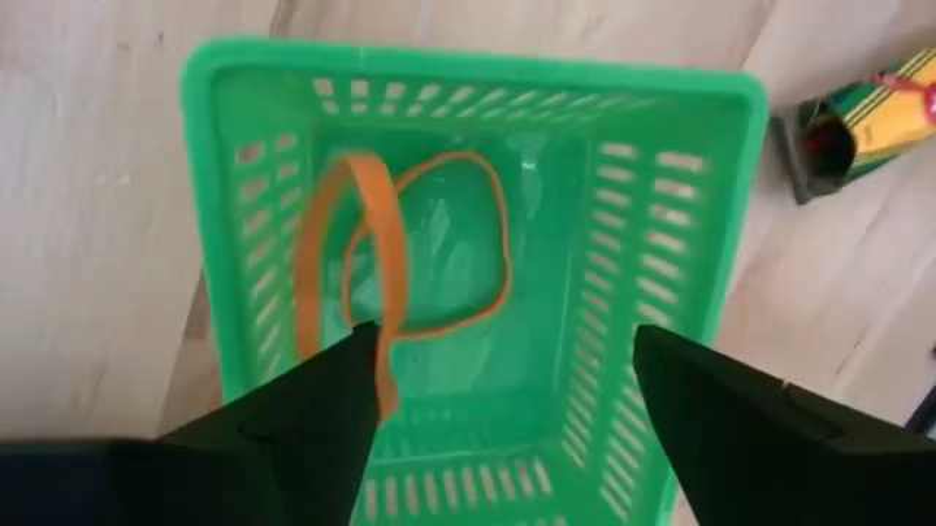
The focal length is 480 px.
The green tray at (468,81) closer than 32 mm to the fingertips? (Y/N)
N

